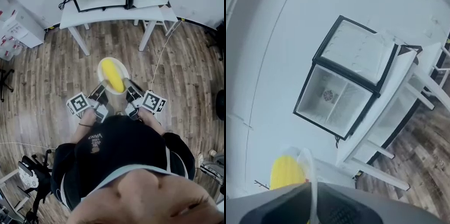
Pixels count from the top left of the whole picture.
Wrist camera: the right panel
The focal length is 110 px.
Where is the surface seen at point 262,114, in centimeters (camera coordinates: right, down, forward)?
(-119.6, 2.0, 158.6)

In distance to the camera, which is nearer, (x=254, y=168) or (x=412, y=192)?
(x=412, y=192)

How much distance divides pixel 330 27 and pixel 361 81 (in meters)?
1.019

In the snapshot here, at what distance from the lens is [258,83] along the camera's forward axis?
1457mm

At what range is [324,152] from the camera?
168.7 centimetres

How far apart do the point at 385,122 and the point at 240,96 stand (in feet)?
7.464

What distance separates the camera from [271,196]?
0.058 metres

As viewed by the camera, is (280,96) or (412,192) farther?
(280,96)

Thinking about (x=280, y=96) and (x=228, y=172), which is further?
(x=228, y=172)

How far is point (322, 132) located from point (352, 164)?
2.782 ft

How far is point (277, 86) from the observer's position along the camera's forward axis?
146.8 centimetres

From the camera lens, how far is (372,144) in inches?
51.66

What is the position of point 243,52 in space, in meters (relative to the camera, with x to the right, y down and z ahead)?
(-1.393, -0.983, 1.323)

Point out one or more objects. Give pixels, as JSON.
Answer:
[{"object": "small glass-door fridge", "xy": [345, 79]}]

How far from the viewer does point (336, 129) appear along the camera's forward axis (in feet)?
2.979

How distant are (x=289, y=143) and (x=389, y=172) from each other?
148.6 centimetres

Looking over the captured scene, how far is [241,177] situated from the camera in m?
2.068

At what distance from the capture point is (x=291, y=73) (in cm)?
141.6
